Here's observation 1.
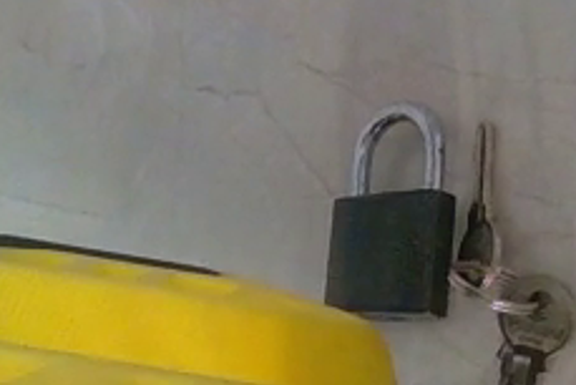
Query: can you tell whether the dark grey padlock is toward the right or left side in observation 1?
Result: right
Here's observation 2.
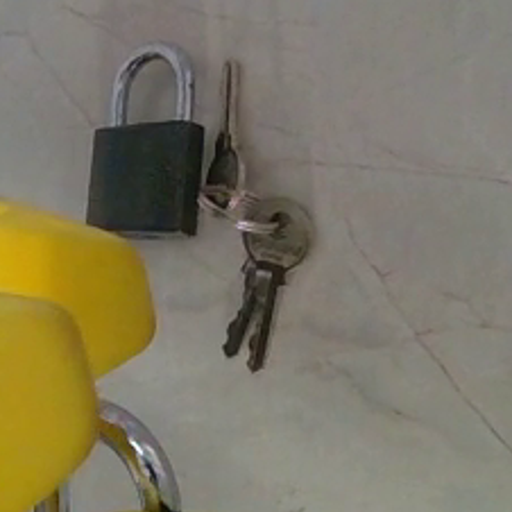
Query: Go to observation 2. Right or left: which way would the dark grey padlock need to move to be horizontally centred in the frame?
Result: right
